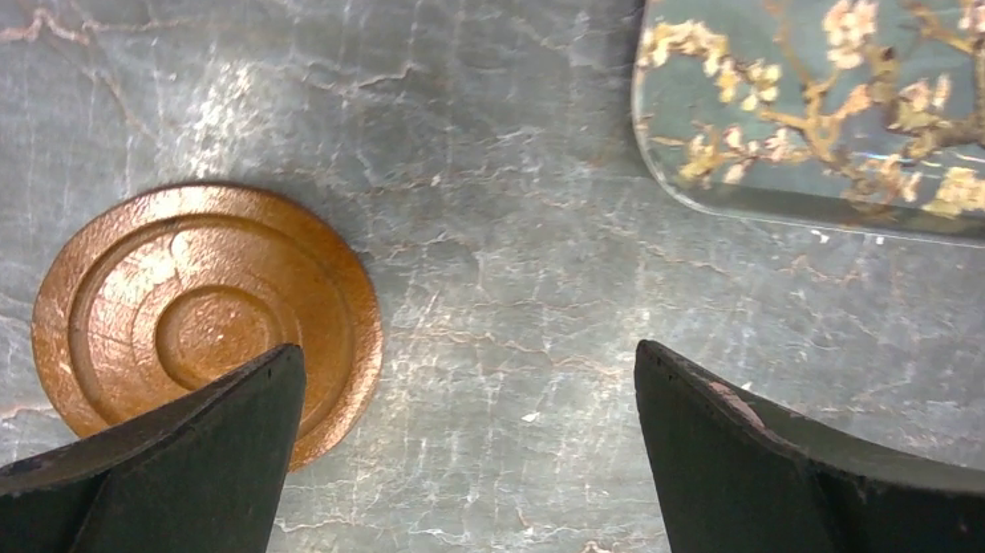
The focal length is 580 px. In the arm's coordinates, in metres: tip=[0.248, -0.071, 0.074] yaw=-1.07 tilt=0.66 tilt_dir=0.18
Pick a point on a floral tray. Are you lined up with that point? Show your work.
Floral tray: at (830, 80)
Where the gripper would land, going straight down: (424, 287)
Gap right in the image ~ 0.162 m
Gap up in the image ~ 0.075 m
Image right, in the arm's axes = (cos(yaw), sin(yaw)) = (cos(-1.07), sin(-1.07)) = (0.480, -0.877)
Image up, in the arm's axes = (-sin(yaw), cos(yaw)) = (0.877, 0.480)
Move = gap right * image right + gap up * image up = 0.162 * (0.480, -0.877) + 0.075 * (0.877, 0.480) = (0.144, -0.106) m
Target = tip + move = (0.248, -0.071) + (0.144, -0.106) = (0.392, -0.177) m
Distance to move = sqrt(0.144**2 + (-0.106)**2) = 0.179 m
Lined up (within 0.02 m)? 0.179 >= 0.02, so no
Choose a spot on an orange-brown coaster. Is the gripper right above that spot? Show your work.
Orange-brown coaster: at (205, 275)
Where the gripper would land, going straight down: (424, 287)
Gap right in the image ~ -0.073 m
Gap up in the image ~ 0.012 m
Image right, in the arm's axes = (cos(yaw), sin(yaw)) = (cos(-1.07), sin(-1.07)) = (0.480, -0.877)
Image up, in the arm's axes = (-sin(yaw), cos(yaw)) = (0.877, 0.480)
Move = gap right * image right + gap up * image up = -0.073 * (0.480, -0.877) + 0.012 * (0.877, 0.480) = (-0.025, 0.070) m
Target = tip + move = (0.248, -0.071) + (-0.025, 0.070) = (0.223, -0.001) m
Distance to move = sqrt((-0.025)**2 + 0.070**2) = 0.074 m
Lined up (within 0.02 m)? 0.074 >= 0.02, so no
